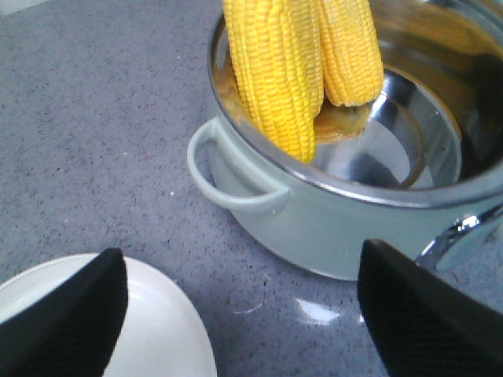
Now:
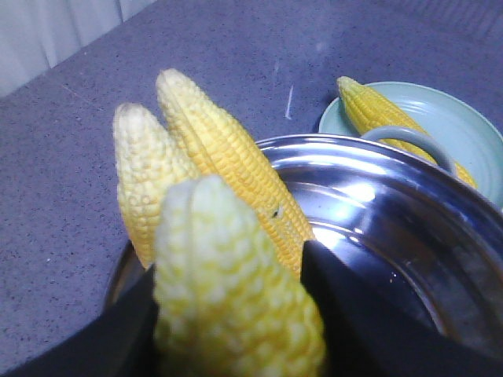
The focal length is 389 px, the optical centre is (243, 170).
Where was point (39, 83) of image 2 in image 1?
out of view
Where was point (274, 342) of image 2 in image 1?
out of view
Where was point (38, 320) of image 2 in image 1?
[165, 88]
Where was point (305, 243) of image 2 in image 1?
on the gripper
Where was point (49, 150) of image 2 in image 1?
out of view
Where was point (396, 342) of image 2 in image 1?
on the gripper
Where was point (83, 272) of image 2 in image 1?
[201, 71]
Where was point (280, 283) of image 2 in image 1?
moved
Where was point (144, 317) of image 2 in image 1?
on the gripper
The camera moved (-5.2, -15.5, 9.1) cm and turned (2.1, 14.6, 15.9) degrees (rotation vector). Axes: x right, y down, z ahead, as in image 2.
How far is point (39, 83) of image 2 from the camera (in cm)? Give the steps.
In image 1: out of view, so can't triangulate
Depth ≈ 48.2 cm
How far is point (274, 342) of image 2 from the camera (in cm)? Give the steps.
In image 1: out of view, so can't triangulate
Depth ≈ 8.0 cm
